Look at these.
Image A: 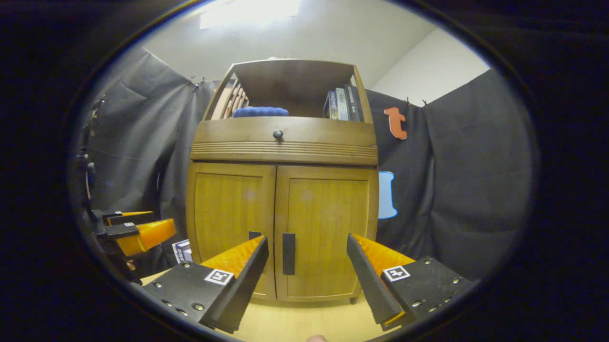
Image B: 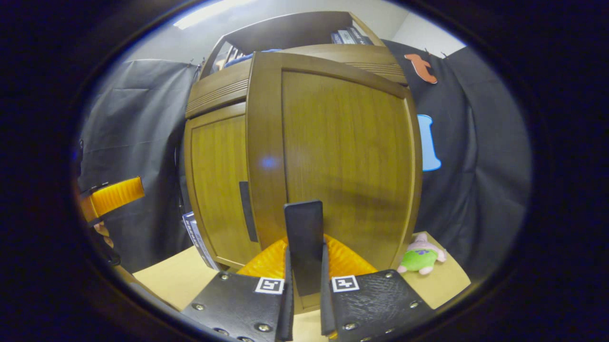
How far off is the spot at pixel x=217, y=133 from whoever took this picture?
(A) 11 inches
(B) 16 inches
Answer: A
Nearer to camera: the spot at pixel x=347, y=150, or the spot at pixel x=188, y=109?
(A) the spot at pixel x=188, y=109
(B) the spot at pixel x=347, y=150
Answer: B
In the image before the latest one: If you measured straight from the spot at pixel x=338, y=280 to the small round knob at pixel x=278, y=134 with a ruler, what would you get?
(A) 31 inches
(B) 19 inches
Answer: B
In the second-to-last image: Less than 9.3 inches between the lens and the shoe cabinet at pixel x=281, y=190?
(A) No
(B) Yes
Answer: A
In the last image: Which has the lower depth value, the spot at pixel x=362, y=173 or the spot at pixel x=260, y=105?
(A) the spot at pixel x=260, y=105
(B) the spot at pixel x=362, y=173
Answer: A
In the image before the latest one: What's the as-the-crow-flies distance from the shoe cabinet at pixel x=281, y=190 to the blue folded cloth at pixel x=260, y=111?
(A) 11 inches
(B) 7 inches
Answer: A
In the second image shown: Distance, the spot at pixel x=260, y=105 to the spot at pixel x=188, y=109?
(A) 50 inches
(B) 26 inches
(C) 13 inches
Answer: C
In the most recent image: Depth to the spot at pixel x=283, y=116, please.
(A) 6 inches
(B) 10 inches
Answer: A
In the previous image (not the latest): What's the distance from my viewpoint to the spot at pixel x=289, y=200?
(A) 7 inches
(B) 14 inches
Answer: B
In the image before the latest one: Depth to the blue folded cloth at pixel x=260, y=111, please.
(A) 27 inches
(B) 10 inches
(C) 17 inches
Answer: C
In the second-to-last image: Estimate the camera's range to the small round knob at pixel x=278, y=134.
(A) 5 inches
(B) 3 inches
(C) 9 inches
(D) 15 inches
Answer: D
